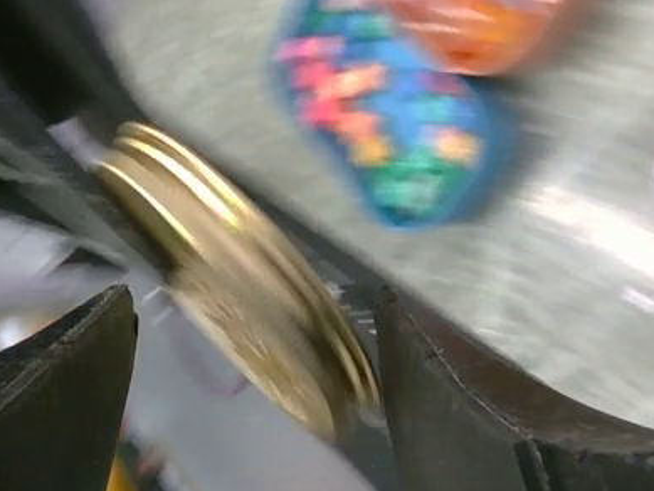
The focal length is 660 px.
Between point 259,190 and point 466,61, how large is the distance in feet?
0.828

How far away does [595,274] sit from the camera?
367mm

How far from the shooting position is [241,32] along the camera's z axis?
0.581 m

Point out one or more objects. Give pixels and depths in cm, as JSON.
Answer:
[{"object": "gold lid", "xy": [231, 276], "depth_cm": 14.6}]

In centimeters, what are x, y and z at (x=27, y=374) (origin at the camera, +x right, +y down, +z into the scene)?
(-4.3, 1.8, 9.2)

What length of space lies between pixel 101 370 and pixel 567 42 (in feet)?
1.081

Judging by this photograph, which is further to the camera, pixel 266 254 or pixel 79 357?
pixel 266 254

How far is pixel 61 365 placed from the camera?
9.7cm

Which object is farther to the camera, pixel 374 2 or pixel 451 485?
pixel 374 2

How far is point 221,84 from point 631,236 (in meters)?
0.392

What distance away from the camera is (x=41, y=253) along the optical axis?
543mm

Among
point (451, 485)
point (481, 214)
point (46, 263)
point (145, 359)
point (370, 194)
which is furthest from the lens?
point (145, 359)

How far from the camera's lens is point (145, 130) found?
156 millimetres

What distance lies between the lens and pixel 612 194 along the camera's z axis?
0.357 m

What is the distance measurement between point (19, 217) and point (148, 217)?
0.197 feet

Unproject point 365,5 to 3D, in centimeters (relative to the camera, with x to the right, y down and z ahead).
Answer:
(2.5, -15.8, 43.3)

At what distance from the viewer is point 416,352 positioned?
110mm

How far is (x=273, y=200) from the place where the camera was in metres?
0.569
